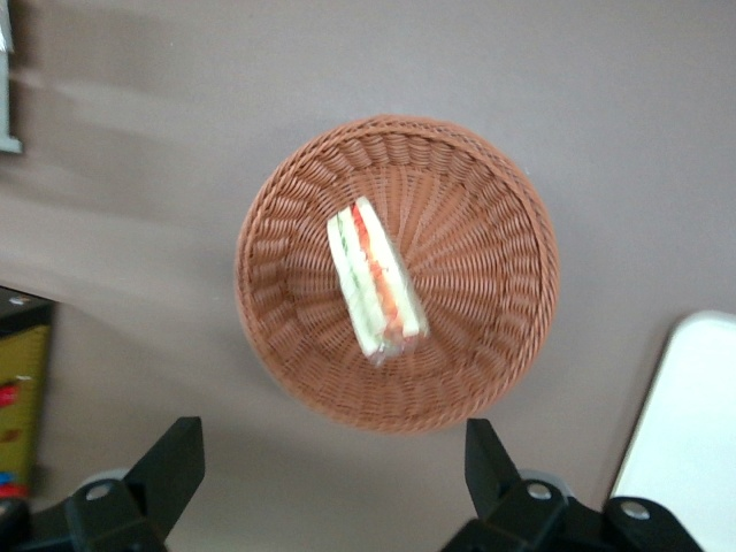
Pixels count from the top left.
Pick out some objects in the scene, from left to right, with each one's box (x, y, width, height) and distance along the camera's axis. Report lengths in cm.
1. yellow black box: [0, 288, 54, 211]; 44.4 cm
2. round wicker basket: [236, 115, 322, 317]; 43.1 cm
3. wrapped sandwich: [327, 198, 102, 168]; 34.5 cm
4. light gray plastic object: [612, 310, 124, 242]; 47.2 cm

